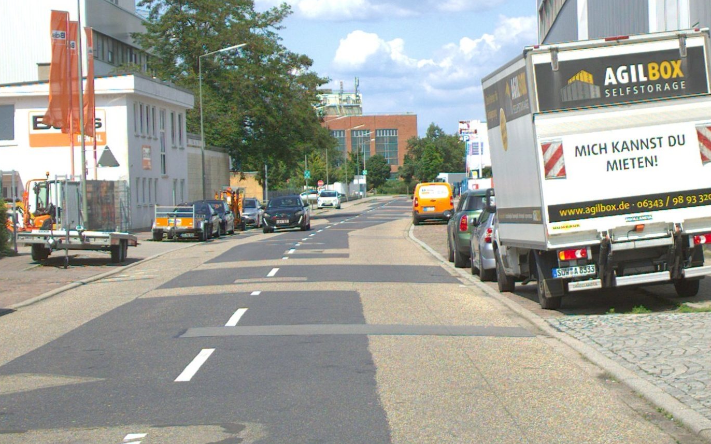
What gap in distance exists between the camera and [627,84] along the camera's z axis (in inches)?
838

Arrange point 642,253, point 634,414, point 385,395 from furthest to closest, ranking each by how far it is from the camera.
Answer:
point 642,253 → point 385,395 → point 634,414

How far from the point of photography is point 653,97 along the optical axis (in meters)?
21.3

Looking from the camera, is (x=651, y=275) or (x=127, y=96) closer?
(x=651, y=275)

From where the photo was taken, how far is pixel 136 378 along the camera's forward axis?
14.8 metres

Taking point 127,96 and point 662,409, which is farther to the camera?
point 127,96

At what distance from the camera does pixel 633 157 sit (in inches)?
834

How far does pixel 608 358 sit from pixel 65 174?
56224 millimetres

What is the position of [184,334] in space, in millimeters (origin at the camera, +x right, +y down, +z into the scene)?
(-1854, 1217, 19250)

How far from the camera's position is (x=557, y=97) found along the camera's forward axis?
21.1 m

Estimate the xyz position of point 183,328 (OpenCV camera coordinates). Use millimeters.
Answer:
(-1933, 1192, 19977)

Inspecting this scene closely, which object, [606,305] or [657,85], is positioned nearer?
[657,85]

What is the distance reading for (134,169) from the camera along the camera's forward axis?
70554mm

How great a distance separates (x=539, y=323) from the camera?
68.8 ft

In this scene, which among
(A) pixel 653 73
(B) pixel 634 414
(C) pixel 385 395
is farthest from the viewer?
(A) pixel 653 73

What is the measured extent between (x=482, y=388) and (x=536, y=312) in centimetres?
902

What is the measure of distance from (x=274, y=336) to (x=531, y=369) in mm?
4121

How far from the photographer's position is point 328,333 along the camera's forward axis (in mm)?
18748

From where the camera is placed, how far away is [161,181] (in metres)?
74.2

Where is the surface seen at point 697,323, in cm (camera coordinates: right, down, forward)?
(362, 107, 1877)

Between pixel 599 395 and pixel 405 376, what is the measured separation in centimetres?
189

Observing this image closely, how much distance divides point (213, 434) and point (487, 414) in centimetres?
207

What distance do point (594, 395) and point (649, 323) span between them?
20.2 feet
